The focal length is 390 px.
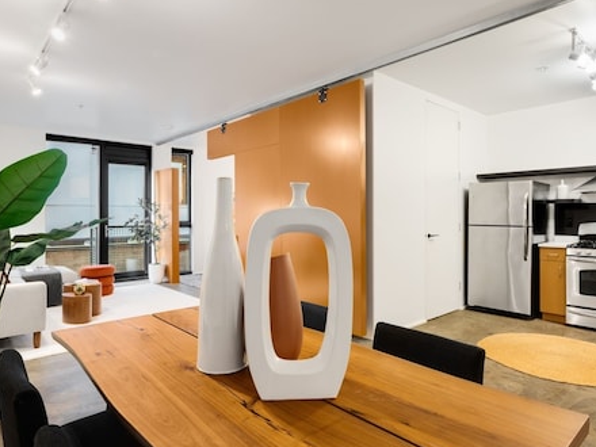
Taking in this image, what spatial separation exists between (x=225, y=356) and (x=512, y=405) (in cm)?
71

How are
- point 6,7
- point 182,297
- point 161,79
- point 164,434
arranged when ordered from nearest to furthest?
point 164,434, point 6,7, point 161,79, point 182,297

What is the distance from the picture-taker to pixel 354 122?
12.7 feet

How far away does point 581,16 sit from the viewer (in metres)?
2.89

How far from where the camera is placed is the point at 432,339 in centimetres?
133

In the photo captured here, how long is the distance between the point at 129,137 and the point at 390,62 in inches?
209

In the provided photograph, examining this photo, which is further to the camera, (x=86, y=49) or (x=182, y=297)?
(x=182, y=297)

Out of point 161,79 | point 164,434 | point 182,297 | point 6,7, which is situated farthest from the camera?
point 182,297

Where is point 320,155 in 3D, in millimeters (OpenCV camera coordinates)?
(244, -737, 4259)

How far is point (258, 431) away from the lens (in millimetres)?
789

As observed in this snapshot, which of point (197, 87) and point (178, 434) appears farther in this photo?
point (197, 87)

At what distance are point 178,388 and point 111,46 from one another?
11.3ft

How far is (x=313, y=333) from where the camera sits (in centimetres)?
147

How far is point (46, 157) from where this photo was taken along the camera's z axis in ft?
6.23

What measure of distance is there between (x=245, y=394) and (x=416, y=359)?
0.66 meters

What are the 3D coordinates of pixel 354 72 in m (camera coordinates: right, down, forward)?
(0.57, -1.53, 4.01)

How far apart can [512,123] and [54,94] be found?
5.90m

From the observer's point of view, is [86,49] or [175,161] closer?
[86,49]

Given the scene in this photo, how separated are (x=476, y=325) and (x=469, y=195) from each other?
1674mm

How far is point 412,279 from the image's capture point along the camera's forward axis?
4251 mm

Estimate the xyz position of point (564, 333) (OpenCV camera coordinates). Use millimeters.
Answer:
(2813, 1166, 4133)

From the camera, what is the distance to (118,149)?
24.3 ft

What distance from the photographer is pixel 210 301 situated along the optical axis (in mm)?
1029
